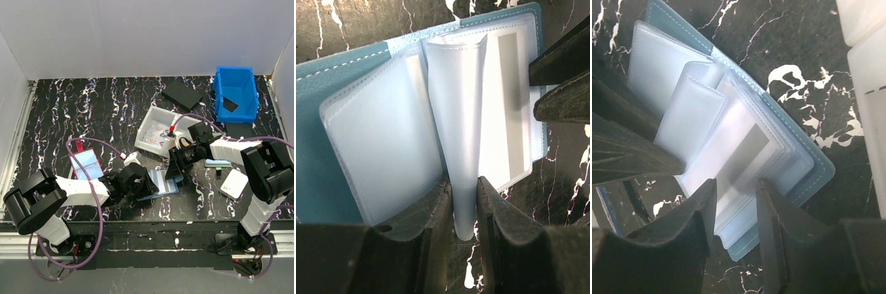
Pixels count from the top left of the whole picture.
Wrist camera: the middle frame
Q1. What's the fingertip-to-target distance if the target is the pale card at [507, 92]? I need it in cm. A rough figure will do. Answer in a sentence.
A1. Measured at the fingertips, my distance to the pale card at [507, 92] is 5 centimetres.

